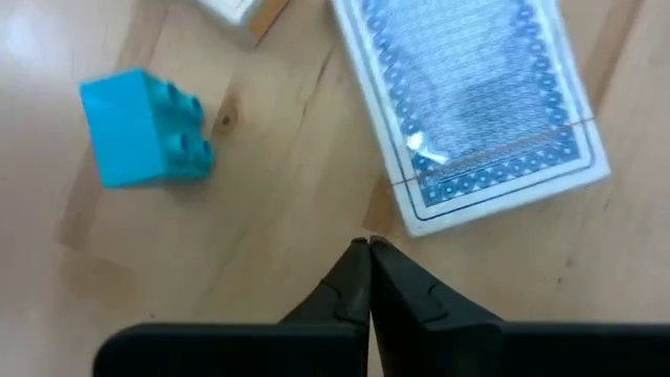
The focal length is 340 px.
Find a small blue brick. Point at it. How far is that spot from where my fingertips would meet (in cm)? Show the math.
Where the fingertips would meet: pixel (369, 251), depth ≈ 11.0 cm
Small blue brick: pixel (152, 151), depth ≈ 9.1 cm
Ahead = object depth − fingertip depth = 9.1 − 11.0 = -1.9 cm
Right of the fingertips ≈ -6.1 cm
Down from the fingertips ≈ -3.0 cm
Straight-line distance = √(ahead² + right² + down²) = √((-1.9)² + (-6.1)² + (-3.0)²) = 7.1 cm
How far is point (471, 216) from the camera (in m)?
0.10
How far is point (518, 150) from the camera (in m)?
0.10
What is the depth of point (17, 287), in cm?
12.9
